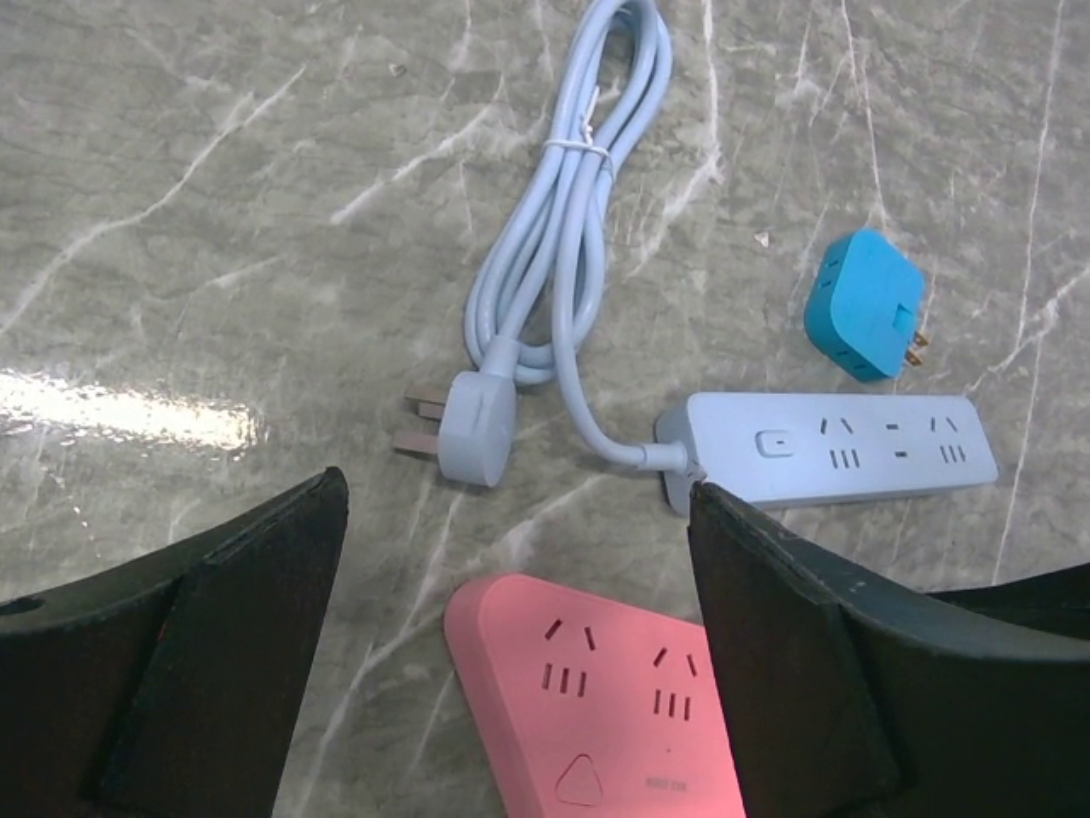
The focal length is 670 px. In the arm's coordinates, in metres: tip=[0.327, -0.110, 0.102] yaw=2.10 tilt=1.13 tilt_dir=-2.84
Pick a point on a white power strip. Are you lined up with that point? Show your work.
White power strip: at (777, 450)
Going straight down, the gripper lands at: (411, 510)
Offset right in the picture ≈ 0.132 m
Offset up in the picture ≈ 0.026 m
Picture right, in the arm's axes = (cos(yaw), sin(yaw)) = (cos(2.10), sin(2.10)) = (-0.505, 0.863)
Picture up, in the arm's axes = (-sin(yaw), cos(yaw)) = (-0.863, -0.505)
Move = offset right × picture right + offset up × picture up = 0.132 × (-0.505, 0.863) + 0.026 × (-0.863, -0.505) = (-0.089, 0.101) m
Goal = tip + move = (0.327, -0.110) + (-0.089, 0.101) = (0.238, -0.009) m
Length of the move = √((-0.089)² + 0.101²) = 0.135 m
Lined up (within 0.02 m)? 0.135 ≥ 0.02, so no
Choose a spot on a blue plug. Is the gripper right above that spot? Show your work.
Blue plug: at (860, 319)
Going straight down, the gripper lands at: (411, 510)
Offset right in the picture ≈ 0.202 m
Offset up in the picture ≈ 0.095 m
Picture right, in the arm's axes = (cos(yaw), sin(yaw)) = (cos(2.10), sin(2.10)) = (-0.505, 0.863)
Picture up, in the arm's axes = (-sin(yaw), cos(yaw)) = (-0.863, -0.505)
Move = offset right × picture right + offset up × picture up = 0.202 × (-0.505, 0.863) + 0.095 × (-0.863, -0.505) = (-0.184, 0.126) m
Goal = tip + move = (0.327, -0.110) + (-0.184, 0.126) = (0.143, 0.016) m
Length of the move = √((-0.184)² + 0.126²) = 0.223 m
Lined up (within 0.02 m)? 0.223 ≥ 0.02, so no
